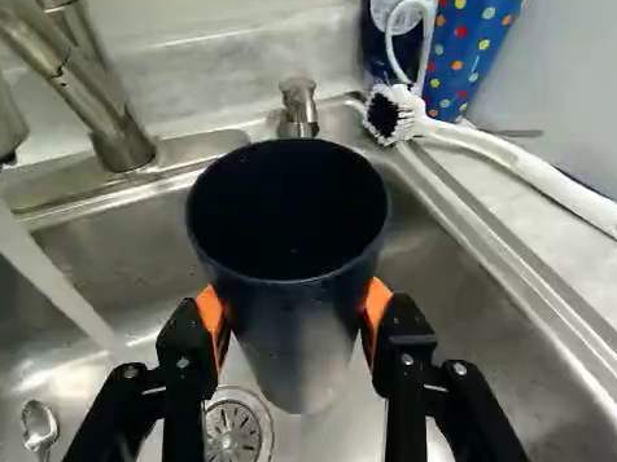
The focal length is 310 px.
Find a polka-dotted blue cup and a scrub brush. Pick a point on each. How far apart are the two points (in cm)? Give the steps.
Polka-dotted blue cup: at (475, 7), depth ≈ 27.8 cm
Scrub brush: at (397, 118), depth ≈ 32.7 cm
Difference across the image ≈ 10.3 cm
Depth difference = 32.7 − 27.8 = 4.9 cm
Total distance = √(difference across the image² + depth difference²) = √(10.3² + 4.9²) = 11.4 cm
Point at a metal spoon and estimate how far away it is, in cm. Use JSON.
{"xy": [39, 422], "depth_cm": 35.1}
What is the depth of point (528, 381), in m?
0.243
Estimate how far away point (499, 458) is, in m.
0.088
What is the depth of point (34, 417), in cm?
35.2
